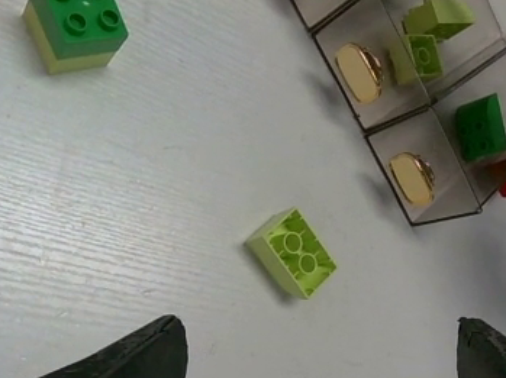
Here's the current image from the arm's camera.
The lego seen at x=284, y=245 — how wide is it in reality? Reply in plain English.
0.037 metres wide.
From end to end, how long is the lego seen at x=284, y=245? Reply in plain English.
close to 0.052 metres
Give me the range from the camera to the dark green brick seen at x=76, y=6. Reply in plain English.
Maybe 0.261 metres.
